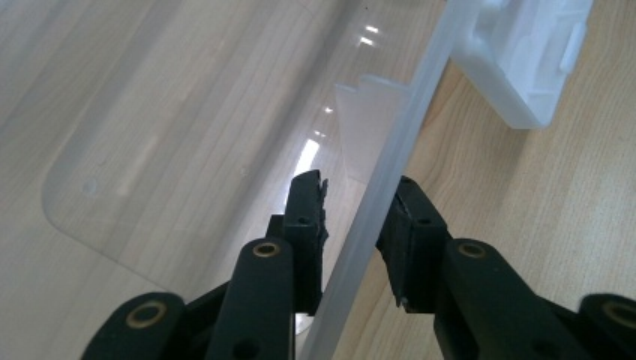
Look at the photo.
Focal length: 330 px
Q1. At what distance from the camera does the point at <74, 87> appear? (in centimeters)
A1. 20.1 cm

Q2. How far apart, point to point, are the point at <74, 87> and the point at <485, 68>? (in centimeters)
A2. 23.0 cm

Q3. Looking at this photo, what's the depth of the point at <593, 248>? (in centimeters)
A3. 15.1 cm

